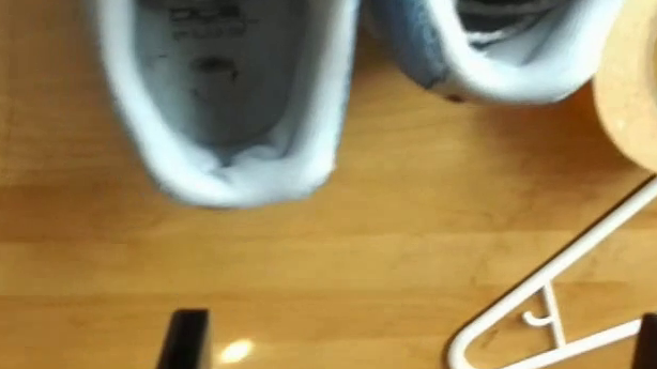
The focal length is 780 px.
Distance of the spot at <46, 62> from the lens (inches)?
12.2 inches.
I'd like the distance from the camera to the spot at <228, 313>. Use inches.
15.0 inches.
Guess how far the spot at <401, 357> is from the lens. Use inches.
16.2 inches.
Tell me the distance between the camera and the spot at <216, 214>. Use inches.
13.9 inches.
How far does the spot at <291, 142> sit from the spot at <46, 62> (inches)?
5.1 inches.
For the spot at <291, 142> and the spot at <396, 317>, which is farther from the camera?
The spot at <396, 317>.
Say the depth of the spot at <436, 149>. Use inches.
13.9 inches.
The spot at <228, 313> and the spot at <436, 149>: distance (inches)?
5.0 inches.
